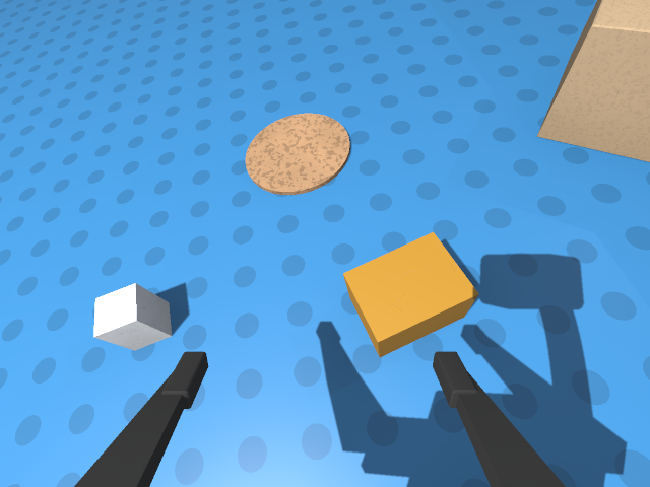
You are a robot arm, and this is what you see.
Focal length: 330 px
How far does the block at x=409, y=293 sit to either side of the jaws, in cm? 4.5 centimetres to the right, more or less.
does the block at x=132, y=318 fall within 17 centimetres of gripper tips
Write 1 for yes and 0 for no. 1
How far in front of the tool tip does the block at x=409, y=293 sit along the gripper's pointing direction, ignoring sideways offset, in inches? 2.1 inches forward.
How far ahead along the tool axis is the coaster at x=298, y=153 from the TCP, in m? The coaster at x=298, y=153: 0.196 metres.
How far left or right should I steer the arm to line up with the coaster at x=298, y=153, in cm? Just about 1.9 centimetres to the left.
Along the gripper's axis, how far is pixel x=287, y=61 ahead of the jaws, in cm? Something like 31.6 centimetres.
